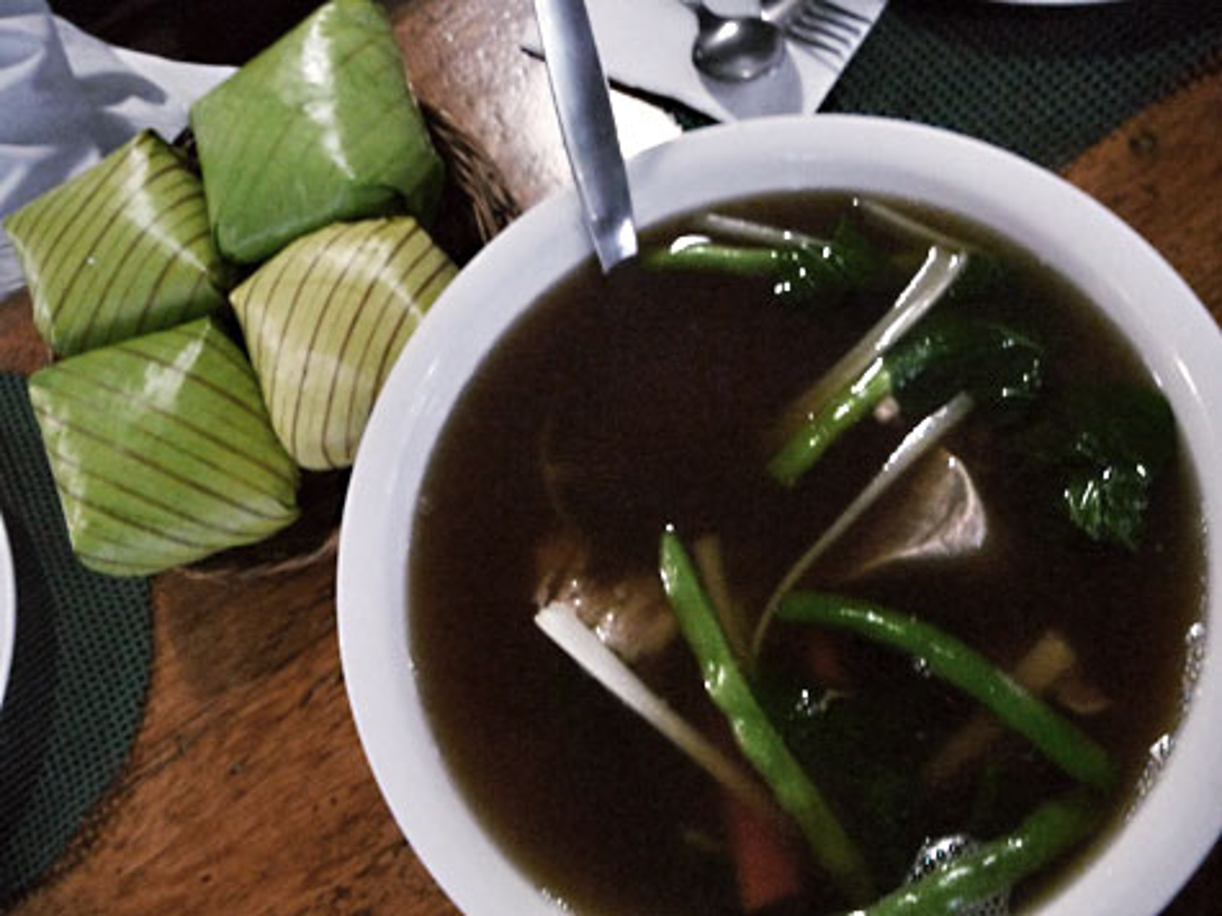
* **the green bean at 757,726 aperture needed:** 0.9 cm
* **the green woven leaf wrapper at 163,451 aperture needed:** 7.3 cm
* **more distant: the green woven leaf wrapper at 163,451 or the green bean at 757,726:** The green woven leaf wrapper
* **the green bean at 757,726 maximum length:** 9.9 cm
